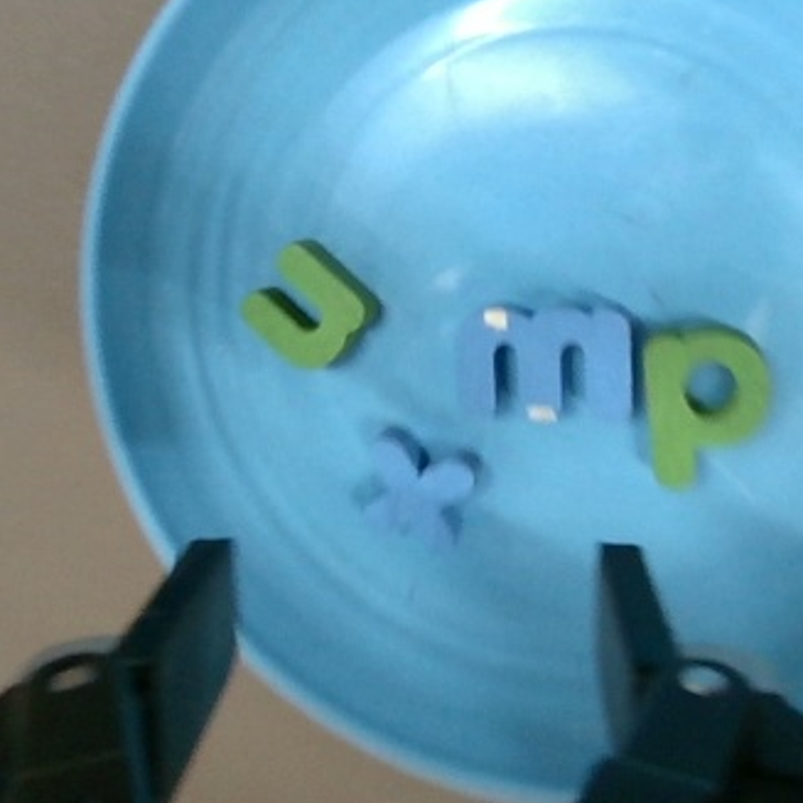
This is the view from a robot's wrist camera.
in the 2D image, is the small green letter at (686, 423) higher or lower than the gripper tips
Higher
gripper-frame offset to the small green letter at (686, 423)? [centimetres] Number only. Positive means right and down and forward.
+5.4, -2.6, +3.3
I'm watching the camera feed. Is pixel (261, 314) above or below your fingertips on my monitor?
Above
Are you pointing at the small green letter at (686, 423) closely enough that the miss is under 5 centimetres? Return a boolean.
False
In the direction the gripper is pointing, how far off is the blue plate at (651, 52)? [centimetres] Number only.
3.4
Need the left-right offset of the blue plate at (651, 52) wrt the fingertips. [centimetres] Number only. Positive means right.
+4.6
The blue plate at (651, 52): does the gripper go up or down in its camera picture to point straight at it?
up
